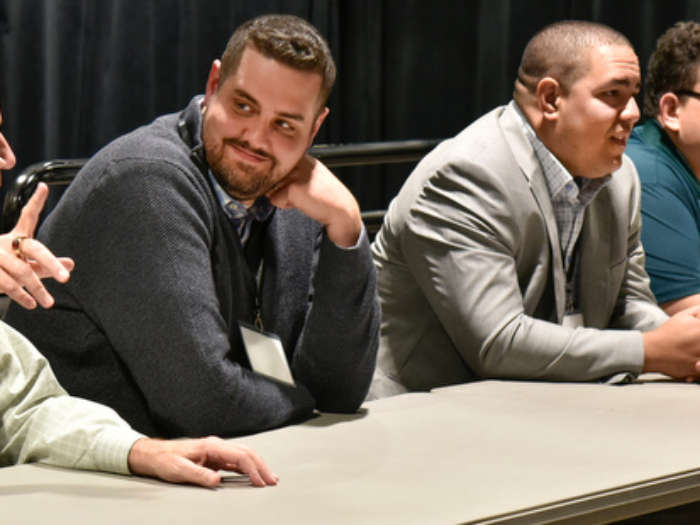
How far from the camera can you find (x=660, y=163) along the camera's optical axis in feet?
21.4

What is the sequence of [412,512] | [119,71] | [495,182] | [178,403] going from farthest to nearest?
1. [119,71]
2. [495,182]
3. [178,403]
4. [412,512]

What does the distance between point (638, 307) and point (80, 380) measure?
71.2 inches

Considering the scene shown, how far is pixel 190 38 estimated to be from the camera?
1023 centimetres

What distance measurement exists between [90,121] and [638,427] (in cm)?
536

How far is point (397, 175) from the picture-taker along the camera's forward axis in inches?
454

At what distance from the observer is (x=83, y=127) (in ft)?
31.9

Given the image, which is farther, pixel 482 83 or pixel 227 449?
pixel 482 83

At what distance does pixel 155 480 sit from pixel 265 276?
1044mm

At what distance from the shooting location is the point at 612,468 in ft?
13.2

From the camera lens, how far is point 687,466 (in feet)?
13.4

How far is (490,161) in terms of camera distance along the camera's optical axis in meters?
5.53

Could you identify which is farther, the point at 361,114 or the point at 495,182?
the point at 361,114

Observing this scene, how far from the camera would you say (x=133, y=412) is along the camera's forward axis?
447 centimetres

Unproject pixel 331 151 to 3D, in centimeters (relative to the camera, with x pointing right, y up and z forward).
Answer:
(-4, 26, 728)

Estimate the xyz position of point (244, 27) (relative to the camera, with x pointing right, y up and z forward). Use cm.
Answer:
(-16, 36, 471)

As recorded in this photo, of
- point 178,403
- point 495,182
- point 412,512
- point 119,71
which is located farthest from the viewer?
point 119,71

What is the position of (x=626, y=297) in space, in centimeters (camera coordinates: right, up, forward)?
(55, -7, 607)

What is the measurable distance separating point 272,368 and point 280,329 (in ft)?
0.76

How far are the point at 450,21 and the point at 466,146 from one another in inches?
233

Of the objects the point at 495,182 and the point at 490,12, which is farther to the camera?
the point at 490,12

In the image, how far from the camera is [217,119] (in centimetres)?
464

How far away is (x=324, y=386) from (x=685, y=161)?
6.95ft
